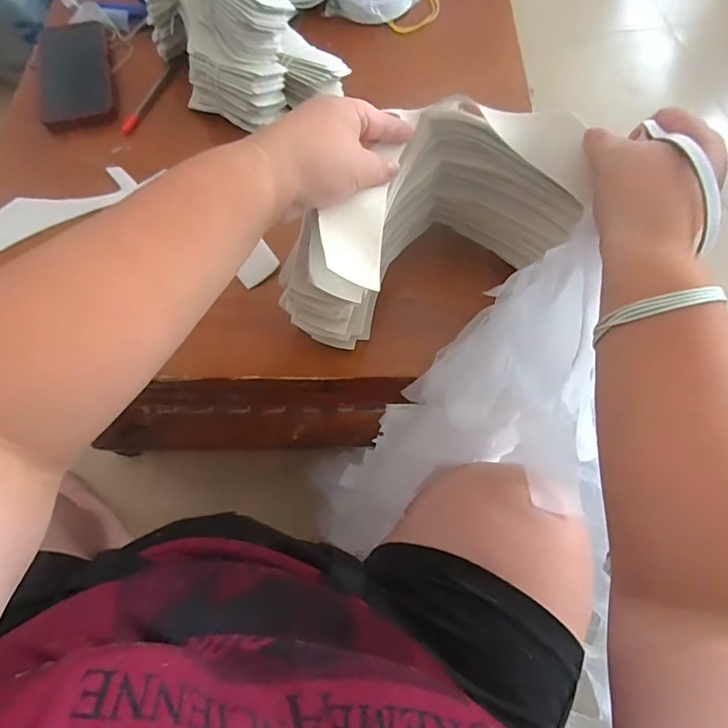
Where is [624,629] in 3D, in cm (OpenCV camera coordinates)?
(14.0, 14.2, 26.5)

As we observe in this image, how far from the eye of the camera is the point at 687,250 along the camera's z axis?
28.8cm

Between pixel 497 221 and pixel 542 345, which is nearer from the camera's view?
pixel 542 345

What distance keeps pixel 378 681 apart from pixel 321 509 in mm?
569

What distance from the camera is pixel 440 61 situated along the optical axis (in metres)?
0.58

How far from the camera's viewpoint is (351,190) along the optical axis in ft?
0.97

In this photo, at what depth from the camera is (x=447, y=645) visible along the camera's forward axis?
1.209 feet

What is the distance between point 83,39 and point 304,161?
1.665ft

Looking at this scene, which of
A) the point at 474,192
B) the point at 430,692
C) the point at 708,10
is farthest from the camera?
the point at 708,10

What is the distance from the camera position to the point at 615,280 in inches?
11.95

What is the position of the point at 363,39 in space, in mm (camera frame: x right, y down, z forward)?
(-1, -418, 584)

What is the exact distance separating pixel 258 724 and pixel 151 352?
0.593 feet

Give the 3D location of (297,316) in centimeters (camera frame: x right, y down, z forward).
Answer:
(-5.5, -4.0, 38.9)

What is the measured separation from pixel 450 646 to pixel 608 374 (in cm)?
23.3

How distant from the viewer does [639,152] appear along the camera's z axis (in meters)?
0.29

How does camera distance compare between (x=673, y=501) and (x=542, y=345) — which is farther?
(x=542, y=345)

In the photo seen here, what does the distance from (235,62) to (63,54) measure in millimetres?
250

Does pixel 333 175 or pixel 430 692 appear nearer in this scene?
pixel 430 692

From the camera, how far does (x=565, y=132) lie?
0.35m

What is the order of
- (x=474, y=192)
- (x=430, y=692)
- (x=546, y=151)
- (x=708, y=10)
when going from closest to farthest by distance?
(x=430, y=692)
(x=546, y=151)
(x=474, y=192)
(x=708, y=10)

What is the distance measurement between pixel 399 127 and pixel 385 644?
35.0cm

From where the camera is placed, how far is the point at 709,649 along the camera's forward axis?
220mm

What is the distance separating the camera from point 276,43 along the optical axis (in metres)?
0.47
